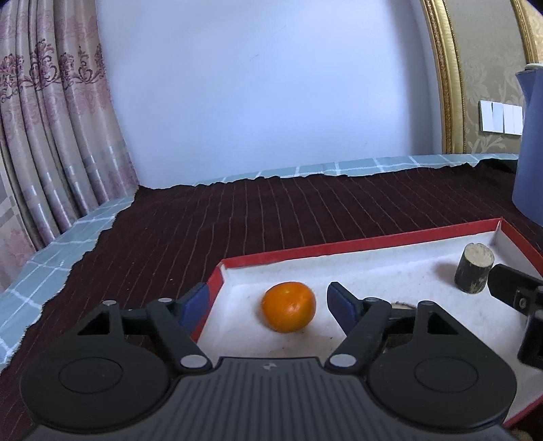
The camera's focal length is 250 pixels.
Input: Which is closest to the camera between the spot at pixel column 240, row 122 and the spot at pixel column 130, row 198?
Output: The spot at pixel column 130, row 198.
Input: Which is closest to the camera between the spot at pixel column 266, row 126 and the spot at pixel column 255, row 381?
Output: The spot at pixel column 255, row 381.
Input: Which is closest to the camera between the spot at pixel column 112, row 414 and the spot at pixel column 84, row 292?
Output: The spot at pixel column 112, row 414.
Input: Let me know whether the spot at pixel column 478, row 257 is farther from the camera than 11 centimetres. Yes or no?
Output: Yes.
Input: Checking: how far is the spot at pixel column 84, row 292 from the spot at pixel column 478, row 257, in centimeters? Roughly is fine. Don't use digits.
Output: Forty-seven centimetres.
